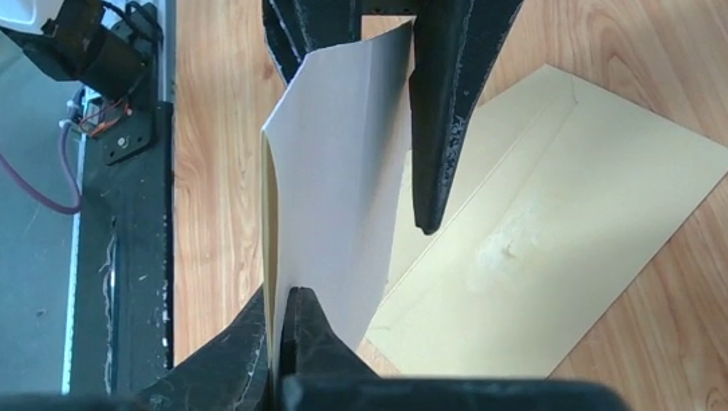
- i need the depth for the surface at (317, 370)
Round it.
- Roughly 9 centimetres.
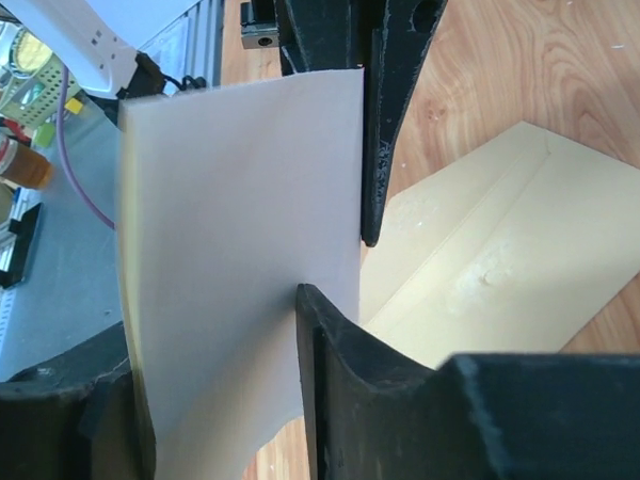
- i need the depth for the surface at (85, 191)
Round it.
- Roughly 75 centimetres.
